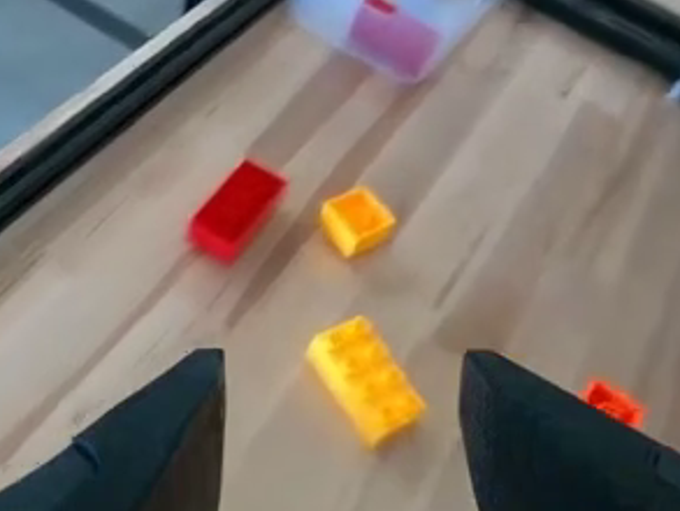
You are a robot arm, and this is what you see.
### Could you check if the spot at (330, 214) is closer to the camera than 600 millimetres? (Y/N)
Y

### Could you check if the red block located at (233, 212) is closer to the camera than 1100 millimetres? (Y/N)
Y

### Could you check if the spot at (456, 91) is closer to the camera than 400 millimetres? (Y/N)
N

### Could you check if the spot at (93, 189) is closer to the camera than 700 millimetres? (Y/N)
Y

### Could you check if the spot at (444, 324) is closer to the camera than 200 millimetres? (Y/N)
N

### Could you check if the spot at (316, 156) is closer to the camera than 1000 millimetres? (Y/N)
Y

